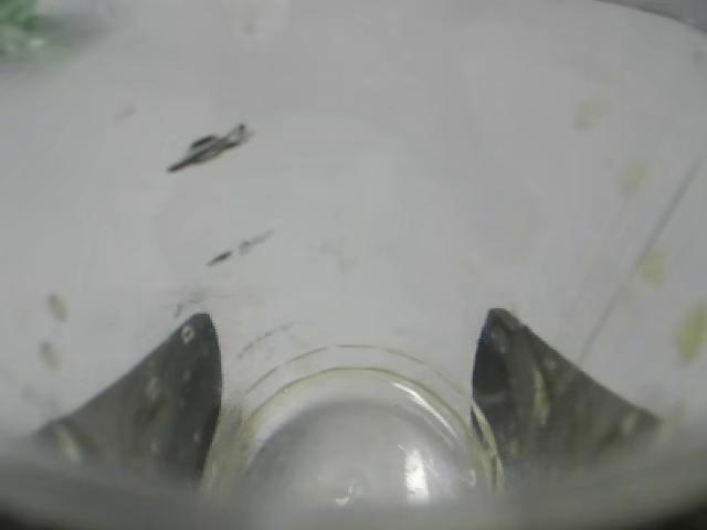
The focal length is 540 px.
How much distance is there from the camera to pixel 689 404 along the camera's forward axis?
13.3 centimetres

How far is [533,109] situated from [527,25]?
0.076 meters

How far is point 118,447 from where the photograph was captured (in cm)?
7.1

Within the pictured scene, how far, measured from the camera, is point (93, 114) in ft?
0.678

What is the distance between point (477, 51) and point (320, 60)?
7.3 cm

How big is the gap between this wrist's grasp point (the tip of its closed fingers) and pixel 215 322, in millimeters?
37

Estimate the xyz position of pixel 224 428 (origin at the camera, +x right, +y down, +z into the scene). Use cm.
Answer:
(-2.8, 3.9, 11.6)

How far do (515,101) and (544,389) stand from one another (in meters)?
0.163

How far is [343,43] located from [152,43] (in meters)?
0.086

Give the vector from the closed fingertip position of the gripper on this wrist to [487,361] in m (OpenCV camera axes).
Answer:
(0.029, -0.001, -0.007)

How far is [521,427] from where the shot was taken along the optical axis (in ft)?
0.320

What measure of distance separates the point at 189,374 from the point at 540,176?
0.466 ft

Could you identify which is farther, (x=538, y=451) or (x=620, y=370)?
(x=620, y=370)

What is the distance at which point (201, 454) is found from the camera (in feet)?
0.349

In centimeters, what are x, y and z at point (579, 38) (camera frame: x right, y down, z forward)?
(10.8, -10.0, 26.5)

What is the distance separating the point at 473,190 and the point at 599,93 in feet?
0.295

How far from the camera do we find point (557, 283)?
157 mm

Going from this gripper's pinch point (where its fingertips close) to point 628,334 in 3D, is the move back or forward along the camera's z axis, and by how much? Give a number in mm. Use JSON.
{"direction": "forward", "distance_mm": 26}

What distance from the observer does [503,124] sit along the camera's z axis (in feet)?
0.698

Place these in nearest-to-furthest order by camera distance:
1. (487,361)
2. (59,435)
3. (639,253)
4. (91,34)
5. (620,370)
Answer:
(59,435), (487,361), (620,370), (639,253), (91,34)

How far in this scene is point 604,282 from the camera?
15.9 centimetres

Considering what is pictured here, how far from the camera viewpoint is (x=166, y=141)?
0.644ft

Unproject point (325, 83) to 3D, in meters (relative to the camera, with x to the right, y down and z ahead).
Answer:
(-0.013, -0.068, 0.229)

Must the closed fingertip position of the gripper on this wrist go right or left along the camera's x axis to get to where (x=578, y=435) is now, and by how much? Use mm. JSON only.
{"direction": "right", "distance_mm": 32}

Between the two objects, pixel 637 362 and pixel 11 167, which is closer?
pixel 637 362

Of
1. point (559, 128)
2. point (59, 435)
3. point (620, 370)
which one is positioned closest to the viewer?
point (59, 435)

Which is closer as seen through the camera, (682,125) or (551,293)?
(551,293)
